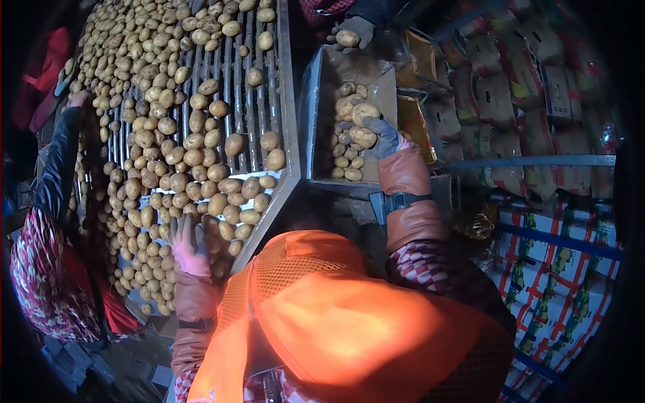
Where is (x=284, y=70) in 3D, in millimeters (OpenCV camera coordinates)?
(-77, -307, 444)

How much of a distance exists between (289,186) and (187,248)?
0.274m

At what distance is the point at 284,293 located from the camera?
0.227m

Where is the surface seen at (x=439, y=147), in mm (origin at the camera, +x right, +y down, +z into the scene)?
(908, -347, 1288)

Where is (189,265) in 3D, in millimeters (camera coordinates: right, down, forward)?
(-269, 150, 364)

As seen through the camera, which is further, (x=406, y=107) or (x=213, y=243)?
(x=406, y=107)

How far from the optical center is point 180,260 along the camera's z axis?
0.366 meters

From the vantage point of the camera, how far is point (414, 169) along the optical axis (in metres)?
0.358

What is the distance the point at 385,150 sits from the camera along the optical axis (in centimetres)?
38.4

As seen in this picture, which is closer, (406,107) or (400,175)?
(400,175)

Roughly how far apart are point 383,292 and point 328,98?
630mm

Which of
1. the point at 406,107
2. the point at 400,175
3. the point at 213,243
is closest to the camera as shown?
the point at 400,175

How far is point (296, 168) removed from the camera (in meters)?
0.481

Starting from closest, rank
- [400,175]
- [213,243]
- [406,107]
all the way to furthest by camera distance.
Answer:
[400,175]
[213,243]
[406,107]

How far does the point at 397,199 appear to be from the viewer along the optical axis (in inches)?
14.99

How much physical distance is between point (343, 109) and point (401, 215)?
0.802ft

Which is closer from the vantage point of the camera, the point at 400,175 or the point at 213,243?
the point at 400,175

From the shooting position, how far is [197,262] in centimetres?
37.3

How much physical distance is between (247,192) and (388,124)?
348 mm

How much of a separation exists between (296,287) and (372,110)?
0.323 meters

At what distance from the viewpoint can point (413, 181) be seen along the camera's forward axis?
0.356 m

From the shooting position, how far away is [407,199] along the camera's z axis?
366mm

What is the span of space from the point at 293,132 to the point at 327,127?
228mm
